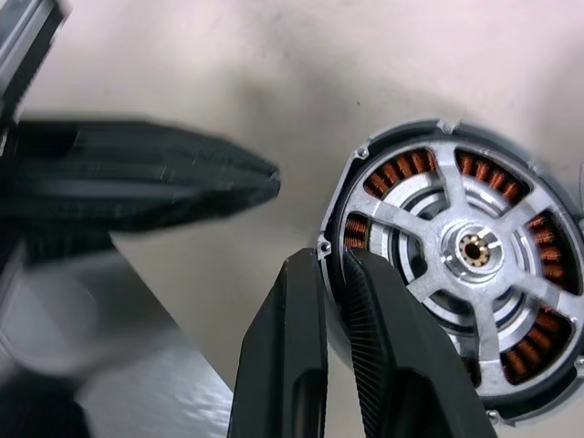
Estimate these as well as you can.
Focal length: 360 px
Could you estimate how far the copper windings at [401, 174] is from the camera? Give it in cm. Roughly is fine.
Maybe 11 cm.
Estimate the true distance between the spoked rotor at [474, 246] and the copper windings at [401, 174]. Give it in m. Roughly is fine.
That's roughly 0.03 m.
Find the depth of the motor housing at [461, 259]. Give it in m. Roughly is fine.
The depth is 0.10 m.
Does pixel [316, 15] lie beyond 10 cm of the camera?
yes
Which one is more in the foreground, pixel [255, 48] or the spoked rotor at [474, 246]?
The spoked rotor at [474, 246].
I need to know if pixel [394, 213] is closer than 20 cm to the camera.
yes
